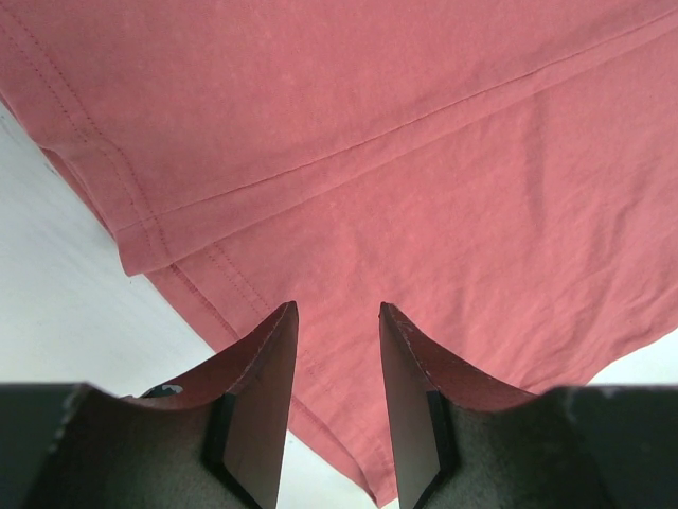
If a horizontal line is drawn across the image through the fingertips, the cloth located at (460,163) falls above it.
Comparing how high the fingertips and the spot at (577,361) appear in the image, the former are higher.
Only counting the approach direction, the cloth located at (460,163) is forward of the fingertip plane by 80 mm.
